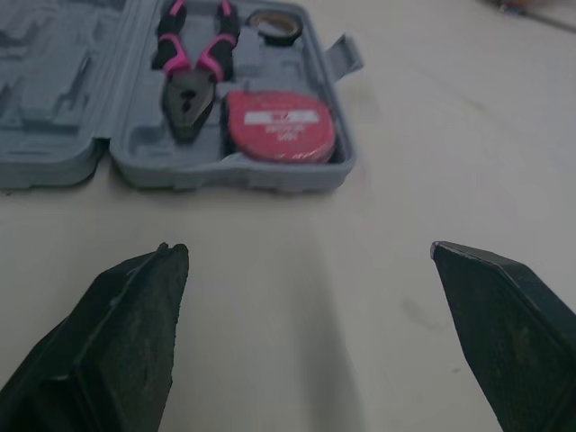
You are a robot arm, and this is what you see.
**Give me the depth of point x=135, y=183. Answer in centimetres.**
around 17 centimetres

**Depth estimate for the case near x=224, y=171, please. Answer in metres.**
around 0.17 metres

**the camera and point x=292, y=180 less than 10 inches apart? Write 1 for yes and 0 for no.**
1

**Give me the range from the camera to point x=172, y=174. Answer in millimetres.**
around 165 millimetres

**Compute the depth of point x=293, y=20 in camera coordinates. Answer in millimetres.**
around 272 millimetres

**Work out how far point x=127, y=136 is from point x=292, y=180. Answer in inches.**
around 3 inches

